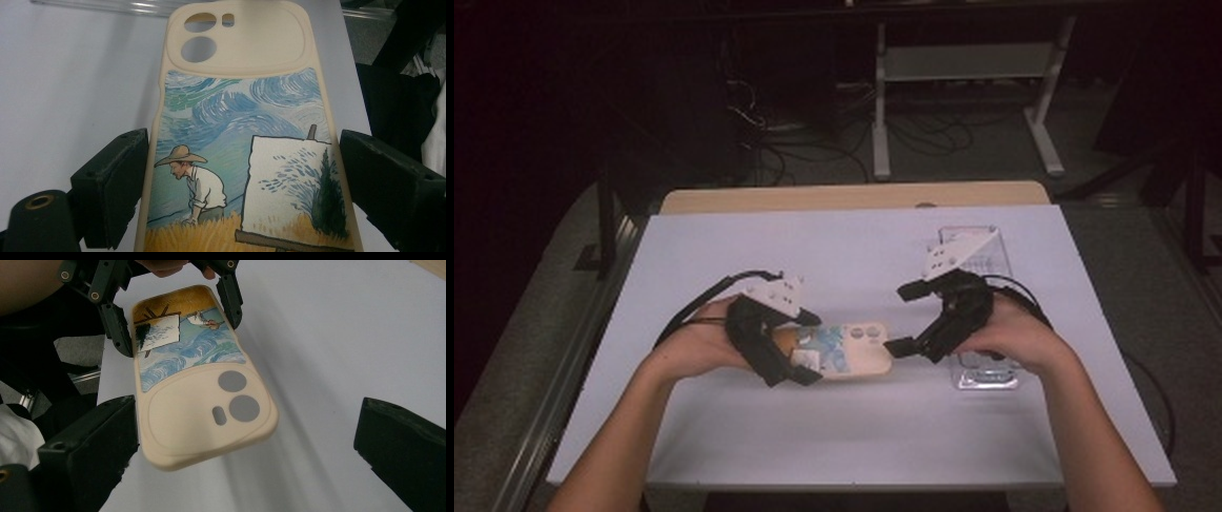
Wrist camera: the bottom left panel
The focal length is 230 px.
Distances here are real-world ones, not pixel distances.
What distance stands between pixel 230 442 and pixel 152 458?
0.140 ft

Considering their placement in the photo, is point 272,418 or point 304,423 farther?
point 304,423

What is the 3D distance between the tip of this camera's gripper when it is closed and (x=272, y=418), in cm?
2.9

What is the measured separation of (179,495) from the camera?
210 mm

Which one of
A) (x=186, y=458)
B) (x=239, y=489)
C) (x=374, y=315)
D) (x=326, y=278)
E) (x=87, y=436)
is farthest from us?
(x=326, y=278)

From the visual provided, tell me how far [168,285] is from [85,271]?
0.29 meters

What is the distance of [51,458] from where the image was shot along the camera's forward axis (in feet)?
0.17

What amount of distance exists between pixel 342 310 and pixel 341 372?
110mm

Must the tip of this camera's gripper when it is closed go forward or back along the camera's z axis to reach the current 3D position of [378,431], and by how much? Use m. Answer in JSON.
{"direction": "back", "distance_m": 0.036}

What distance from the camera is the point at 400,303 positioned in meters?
0.30

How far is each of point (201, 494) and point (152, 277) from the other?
432 mm

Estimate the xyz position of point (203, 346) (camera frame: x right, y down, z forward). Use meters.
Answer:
(-0.014, -0.029, 0.168)

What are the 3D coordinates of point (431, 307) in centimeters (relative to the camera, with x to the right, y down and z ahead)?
(26.2, -9.9, 28.5)

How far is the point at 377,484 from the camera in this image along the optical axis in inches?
7.32

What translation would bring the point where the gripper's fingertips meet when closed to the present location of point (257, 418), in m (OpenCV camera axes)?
(0.011, 0.013, 0.019)

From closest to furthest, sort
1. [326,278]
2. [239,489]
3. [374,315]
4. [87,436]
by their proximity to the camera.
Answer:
[87,436]
[239,489]
[374,315]
[326,278]

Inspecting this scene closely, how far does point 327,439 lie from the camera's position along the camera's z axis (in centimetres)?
21.4

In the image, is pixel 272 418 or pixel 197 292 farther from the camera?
pixel 197 292

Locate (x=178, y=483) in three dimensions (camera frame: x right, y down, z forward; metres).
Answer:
(-0.042, 0.093, 0.217)

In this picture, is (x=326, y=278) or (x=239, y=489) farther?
(x=326, y=278)

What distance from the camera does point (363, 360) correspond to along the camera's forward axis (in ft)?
0.85

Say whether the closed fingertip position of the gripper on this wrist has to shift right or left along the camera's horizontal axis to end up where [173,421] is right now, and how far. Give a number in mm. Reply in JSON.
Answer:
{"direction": "left", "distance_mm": 37}

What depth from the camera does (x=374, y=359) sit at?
25.6cm

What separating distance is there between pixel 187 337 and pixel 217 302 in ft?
0.16

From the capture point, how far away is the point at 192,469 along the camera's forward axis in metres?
0.22

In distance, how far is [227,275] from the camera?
0.581 ft

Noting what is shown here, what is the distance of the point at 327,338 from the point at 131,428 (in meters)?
0.27
